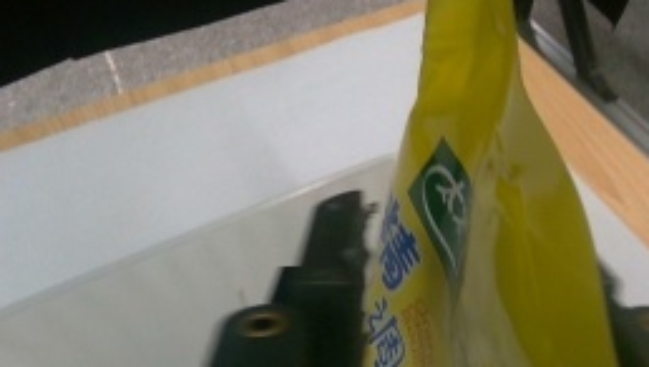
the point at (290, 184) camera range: 33 cm
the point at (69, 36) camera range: 116 cm
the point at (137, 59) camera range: 143 cm
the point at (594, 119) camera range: 36 cm
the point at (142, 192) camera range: 33 cm
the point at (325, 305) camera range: 8 cm
